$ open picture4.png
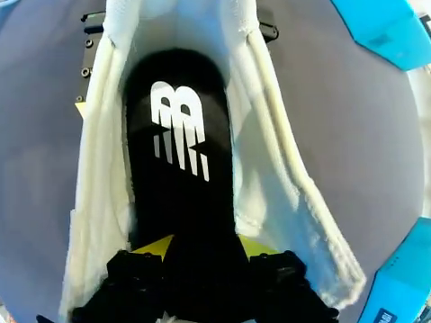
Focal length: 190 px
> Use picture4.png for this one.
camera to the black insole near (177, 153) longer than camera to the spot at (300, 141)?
no
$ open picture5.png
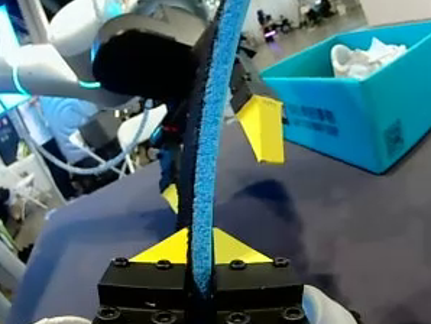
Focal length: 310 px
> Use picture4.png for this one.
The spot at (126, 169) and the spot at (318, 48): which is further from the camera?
the spot at (318, 48)
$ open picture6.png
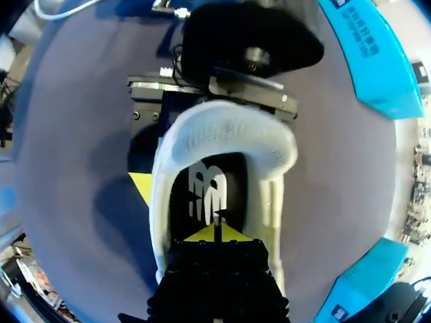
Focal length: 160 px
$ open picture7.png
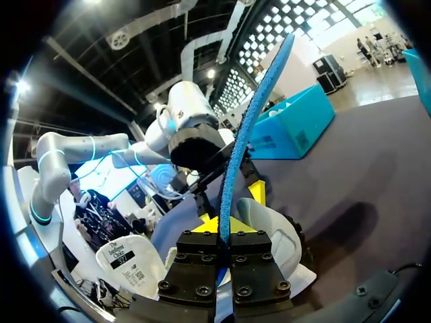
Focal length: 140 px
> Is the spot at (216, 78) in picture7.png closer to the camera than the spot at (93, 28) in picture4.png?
no
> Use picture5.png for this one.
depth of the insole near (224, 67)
3.1 inches
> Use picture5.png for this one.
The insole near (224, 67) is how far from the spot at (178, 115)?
7.5 inches
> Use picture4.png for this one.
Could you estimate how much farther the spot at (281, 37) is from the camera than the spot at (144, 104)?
2.7 inches
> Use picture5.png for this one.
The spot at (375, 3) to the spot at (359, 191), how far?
235.4 inches
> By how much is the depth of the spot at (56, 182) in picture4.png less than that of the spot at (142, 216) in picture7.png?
126.3 inches
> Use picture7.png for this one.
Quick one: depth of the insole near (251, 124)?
2.8 inches
